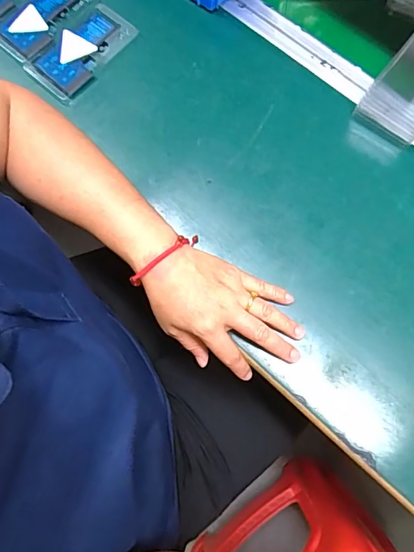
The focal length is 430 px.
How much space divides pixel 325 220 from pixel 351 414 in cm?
19.0

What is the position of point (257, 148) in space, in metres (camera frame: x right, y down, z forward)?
(0.057, -0.142, 0.460)

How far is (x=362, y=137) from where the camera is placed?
453mm

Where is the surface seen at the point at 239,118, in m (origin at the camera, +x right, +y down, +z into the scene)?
(0.037, -0.178, 0.467)

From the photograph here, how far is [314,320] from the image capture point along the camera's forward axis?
1.397 ft

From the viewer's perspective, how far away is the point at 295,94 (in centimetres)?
46.8

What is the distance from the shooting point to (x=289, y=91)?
0.469 metres

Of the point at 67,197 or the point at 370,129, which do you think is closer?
the point at 67,197

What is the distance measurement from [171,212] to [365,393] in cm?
26.3

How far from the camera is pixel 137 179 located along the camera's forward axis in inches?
18.35

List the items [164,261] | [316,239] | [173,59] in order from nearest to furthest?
[164,261] < [316,239] < [173,59]

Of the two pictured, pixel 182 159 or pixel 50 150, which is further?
pixel 182 159

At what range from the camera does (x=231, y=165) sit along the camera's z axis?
461mm

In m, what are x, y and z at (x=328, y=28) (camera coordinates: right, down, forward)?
(0.152, -0.311, 0.503)

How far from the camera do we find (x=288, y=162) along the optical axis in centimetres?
45.2

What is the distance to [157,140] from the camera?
467mm

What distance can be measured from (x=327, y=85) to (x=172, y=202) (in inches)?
9.01

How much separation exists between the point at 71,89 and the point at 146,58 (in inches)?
3.69

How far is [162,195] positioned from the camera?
1.510ft

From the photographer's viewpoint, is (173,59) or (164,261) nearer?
(164,261)

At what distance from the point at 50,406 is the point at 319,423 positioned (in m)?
0.252

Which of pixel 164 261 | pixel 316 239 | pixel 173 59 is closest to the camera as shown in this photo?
pixel 164 261

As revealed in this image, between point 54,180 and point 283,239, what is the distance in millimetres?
229
